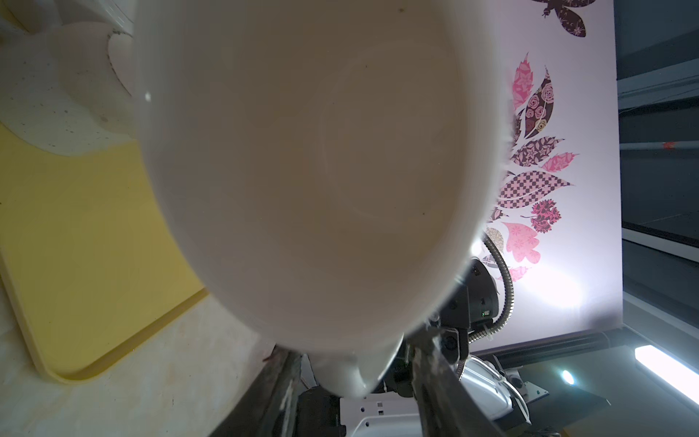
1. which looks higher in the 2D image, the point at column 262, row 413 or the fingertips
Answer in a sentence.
The fingertips are higher in the 2D image.
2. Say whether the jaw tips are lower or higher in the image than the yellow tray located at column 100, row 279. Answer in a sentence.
In the image, the jaw tips appear lower than the yellow tray located at column 100, row 279.
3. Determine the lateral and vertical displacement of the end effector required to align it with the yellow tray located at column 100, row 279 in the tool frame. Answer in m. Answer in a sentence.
Aligning the claw with the yellow tray located at column 100, row 279 in the end effector's frame takes 0.242m to the left and 0.076m down.
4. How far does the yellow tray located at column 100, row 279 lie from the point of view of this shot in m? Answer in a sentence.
In this image, the depth of the yellow tray is roughly 0.236m.
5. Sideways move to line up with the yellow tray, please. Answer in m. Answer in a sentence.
Seen from the wrist camera, the yellow tray is offset from the fingertips by 0.242m to the left.
